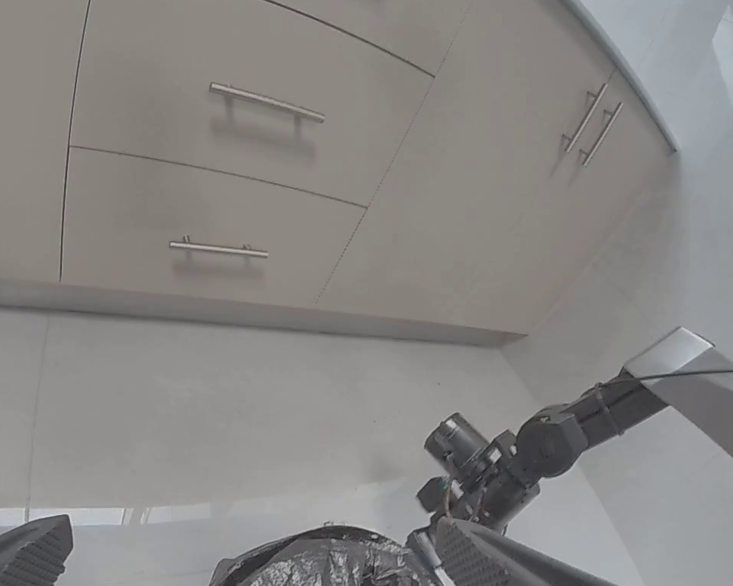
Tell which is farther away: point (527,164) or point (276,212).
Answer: Point (527,164) is further away.
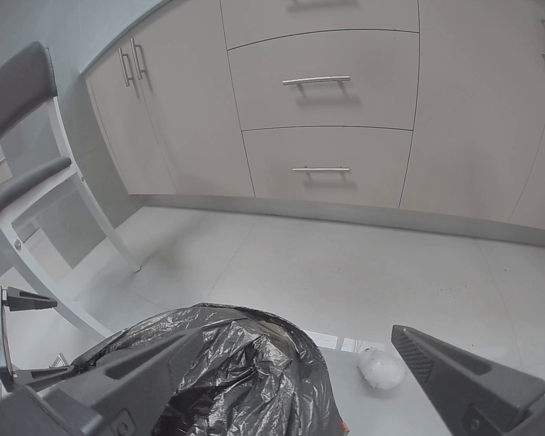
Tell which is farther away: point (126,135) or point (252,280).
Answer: Point (126,135) is further away.
